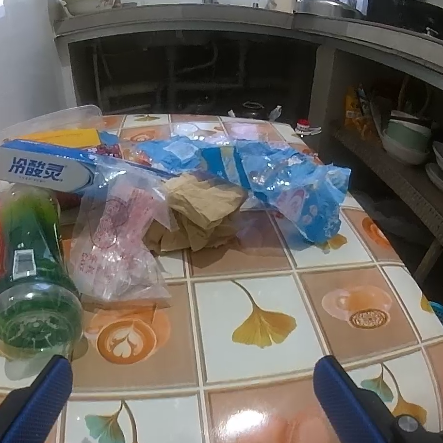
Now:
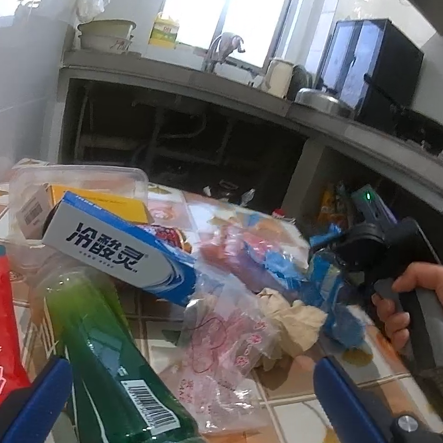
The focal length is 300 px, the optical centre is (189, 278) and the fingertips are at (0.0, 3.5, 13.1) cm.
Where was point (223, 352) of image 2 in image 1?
[127, 229]
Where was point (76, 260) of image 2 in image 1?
[20, 184]
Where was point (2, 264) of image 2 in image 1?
out of view
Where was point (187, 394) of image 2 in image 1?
[88, 265]
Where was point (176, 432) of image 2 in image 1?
[31, 277]
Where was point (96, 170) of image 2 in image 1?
[53, 115]
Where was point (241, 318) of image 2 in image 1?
[143, 198]
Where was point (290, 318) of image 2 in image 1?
[194, 191]
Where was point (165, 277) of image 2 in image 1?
[86, 179]
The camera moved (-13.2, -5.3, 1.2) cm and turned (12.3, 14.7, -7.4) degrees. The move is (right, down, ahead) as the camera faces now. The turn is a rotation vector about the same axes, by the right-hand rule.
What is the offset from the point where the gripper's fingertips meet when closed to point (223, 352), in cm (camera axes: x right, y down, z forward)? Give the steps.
Same point in image 1: (127, 229)
Lens distortion: small
Corrected for the turn = (127, 229) rotated by (-12.3, -14.7, 7.4) degrees = (45, 279)
Disparity in x = 45 - 223 = -178 px
Pixels from centre = 45 - 189 = -144 px
Depth = (focal length × move right - pixels from centre × move ahead) / disparity = (300 × (-13.2) - (-144) × 1.2) / (-178) = (-3960 - (-172.8)) / (-178) = -3787.2 / (-178) = 21.3 cm
Right of the camera = (x - centre x) × depth / focal length = (223 - 189) × 21.3 / 300 = 2.4 cm
Down from the camera = (y - centre y) × depth / focal length = (352 - 278) × 21.3 / 300 = 5.3 cm
Offset = (right, down, depth) - fingertips = (2.4, 5.3, 21.3) - (0.0, 3.5, 13.1) = (2.4, 1.8, 8.2) cm
Between the fingers? no
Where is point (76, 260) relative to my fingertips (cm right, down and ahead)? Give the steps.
Same point in image 1: (20, 184)
Lens distortion: too large to triangulate
Depth ≈ 20.3 cm
Right of the camera ≈ -8.0 cm
Down from the camera ≈ -1.3 cm
Offset = (right, down, depth) - fingertips = (-8.0, -1.3, 20.3) - (0.0, 3.5, 13.1) = (-8.0, -4.8, 7.2) cm
Between the fingers? no
